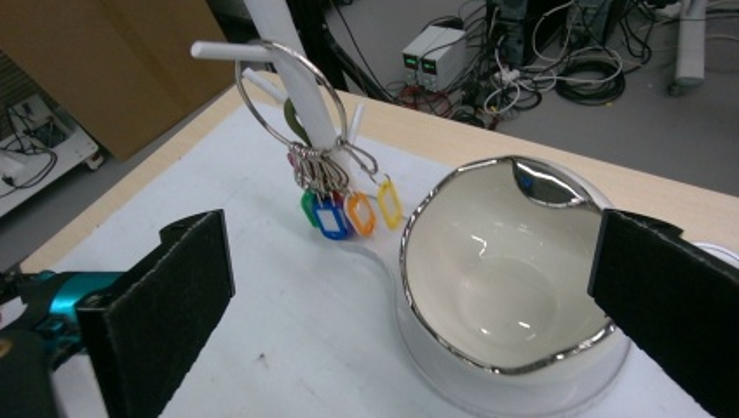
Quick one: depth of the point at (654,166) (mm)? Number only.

1080

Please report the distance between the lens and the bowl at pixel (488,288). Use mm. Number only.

280

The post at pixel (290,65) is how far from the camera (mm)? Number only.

216

